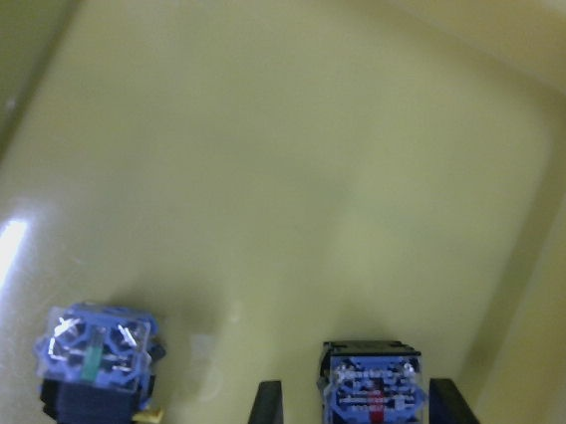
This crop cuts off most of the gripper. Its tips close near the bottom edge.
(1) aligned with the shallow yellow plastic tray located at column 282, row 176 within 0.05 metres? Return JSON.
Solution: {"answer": false}
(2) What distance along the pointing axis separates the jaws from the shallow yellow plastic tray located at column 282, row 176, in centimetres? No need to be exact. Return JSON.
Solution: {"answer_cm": 4}
